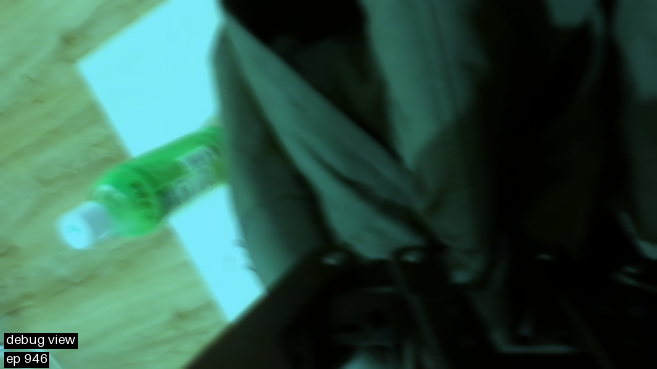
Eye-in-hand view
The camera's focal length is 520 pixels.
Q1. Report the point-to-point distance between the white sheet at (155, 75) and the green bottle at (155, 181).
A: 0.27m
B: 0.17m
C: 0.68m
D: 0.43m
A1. B

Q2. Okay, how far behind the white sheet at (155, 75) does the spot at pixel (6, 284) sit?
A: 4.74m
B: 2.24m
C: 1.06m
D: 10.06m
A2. C

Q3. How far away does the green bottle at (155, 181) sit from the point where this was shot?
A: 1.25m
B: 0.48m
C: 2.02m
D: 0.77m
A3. B

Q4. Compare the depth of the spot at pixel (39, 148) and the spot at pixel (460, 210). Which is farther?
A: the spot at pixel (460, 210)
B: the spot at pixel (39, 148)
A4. B

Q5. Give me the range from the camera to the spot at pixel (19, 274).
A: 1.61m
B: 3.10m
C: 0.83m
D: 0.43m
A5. A

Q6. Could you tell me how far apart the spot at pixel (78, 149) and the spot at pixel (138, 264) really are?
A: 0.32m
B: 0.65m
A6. A

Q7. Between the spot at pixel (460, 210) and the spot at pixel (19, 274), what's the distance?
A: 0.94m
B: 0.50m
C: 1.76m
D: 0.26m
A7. C

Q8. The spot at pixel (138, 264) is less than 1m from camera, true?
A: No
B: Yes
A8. A

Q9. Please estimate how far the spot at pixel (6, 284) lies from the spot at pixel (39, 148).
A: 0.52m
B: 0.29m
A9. A

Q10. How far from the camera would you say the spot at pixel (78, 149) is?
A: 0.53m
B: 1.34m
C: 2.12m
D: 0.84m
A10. B

